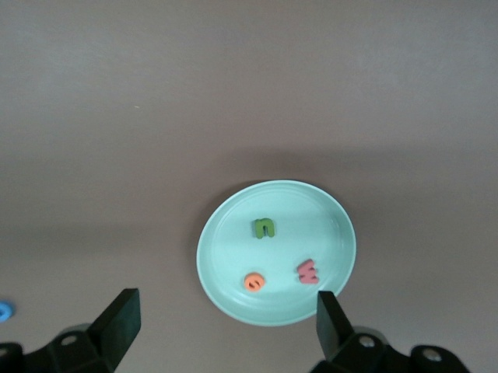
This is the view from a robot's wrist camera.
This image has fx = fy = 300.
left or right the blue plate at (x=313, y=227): right
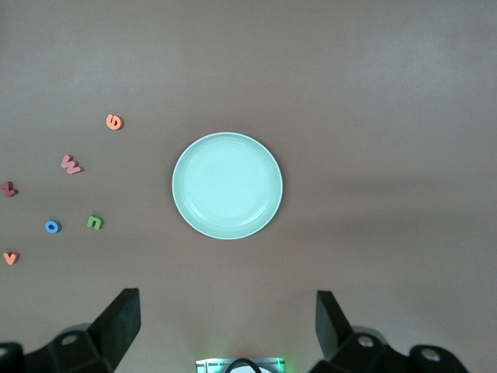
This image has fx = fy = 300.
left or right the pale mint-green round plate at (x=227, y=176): left
